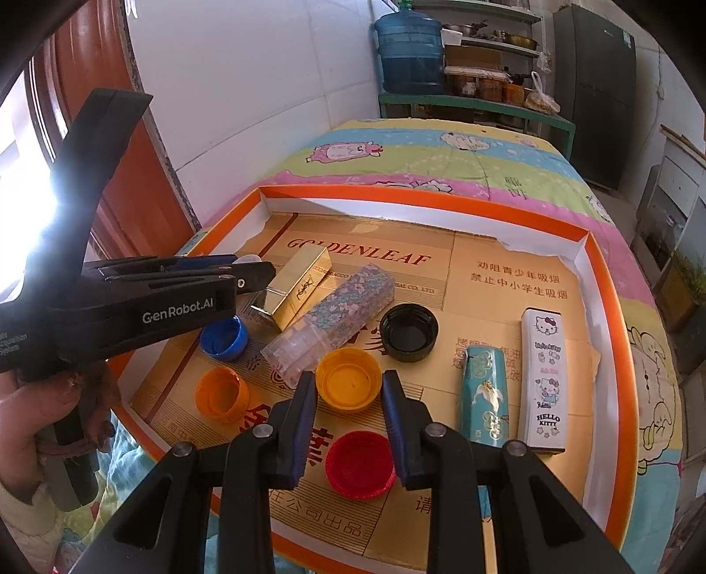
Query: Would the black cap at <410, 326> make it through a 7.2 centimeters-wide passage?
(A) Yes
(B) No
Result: (A)
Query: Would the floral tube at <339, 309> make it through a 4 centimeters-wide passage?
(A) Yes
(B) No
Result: (A)
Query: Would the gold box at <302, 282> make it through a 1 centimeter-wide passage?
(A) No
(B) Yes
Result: (A)
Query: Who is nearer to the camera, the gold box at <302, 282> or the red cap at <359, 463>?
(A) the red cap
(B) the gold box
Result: (A)
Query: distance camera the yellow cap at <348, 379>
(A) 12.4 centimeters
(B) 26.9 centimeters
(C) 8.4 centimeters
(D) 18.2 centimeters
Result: (A)
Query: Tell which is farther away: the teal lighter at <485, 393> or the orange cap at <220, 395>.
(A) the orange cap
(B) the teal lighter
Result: (A)
